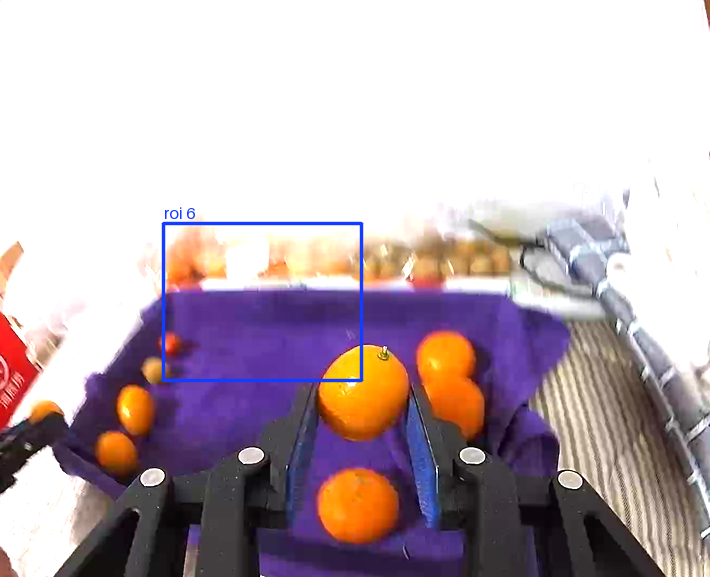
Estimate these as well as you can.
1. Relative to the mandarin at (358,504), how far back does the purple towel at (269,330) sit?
15.2 centimetres.
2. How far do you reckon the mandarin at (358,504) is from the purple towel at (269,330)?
18.2 centimetres.
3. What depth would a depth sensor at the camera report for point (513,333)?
20.1 centimetres.
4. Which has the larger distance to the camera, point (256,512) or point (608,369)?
Point (608,369).
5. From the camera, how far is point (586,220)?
25.2 centimetres.
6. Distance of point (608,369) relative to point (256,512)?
25.7 centimetres.
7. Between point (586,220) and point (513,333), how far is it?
15.6 centimetres.
